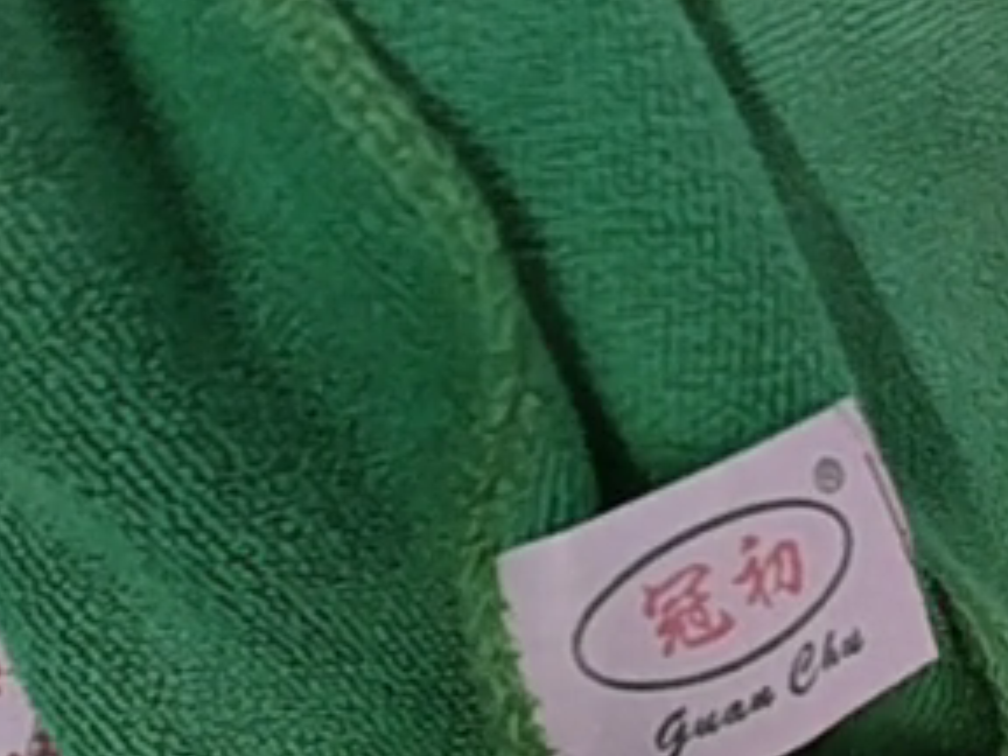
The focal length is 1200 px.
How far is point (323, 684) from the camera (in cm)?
10.2
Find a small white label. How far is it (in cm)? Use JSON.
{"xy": [715, 621], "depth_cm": 9.2}
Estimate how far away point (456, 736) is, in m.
0.106
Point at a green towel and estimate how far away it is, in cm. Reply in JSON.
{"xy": [449, 5], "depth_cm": 8.8}
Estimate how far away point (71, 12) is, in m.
0.085
